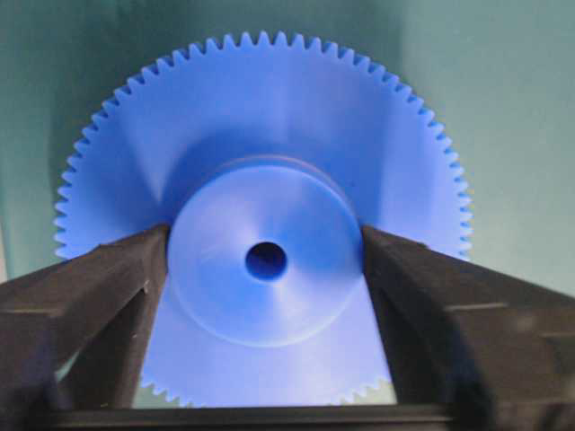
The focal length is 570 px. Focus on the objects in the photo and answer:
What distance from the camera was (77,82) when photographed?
177 millimetres

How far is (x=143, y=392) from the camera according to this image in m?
0.21

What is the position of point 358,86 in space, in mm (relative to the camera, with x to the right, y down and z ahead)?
(25, -38, 175)

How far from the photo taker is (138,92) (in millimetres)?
173

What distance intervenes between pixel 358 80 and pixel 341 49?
0.035 ft

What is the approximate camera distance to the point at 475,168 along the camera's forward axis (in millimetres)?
190

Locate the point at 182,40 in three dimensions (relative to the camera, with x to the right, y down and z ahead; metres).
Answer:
(-0.029, -0.052, 0.174)

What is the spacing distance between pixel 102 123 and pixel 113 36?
2.7 centimetres

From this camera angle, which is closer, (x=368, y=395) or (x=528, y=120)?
(x=528, y=120)

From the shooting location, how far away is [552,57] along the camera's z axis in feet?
0.59

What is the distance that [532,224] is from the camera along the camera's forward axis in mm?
197

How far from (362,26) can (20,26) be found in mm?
104

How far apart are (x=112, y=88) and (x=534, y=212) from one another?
146 millimetres

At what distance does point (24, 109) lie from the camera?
7.05 inches

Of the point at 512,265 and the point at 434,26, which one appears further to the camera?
the point at 512,265

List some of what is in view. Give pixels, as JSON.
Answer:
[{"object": "small gear", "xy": [269, 135]}]

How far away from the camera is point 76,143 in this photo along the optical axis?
0.580ft
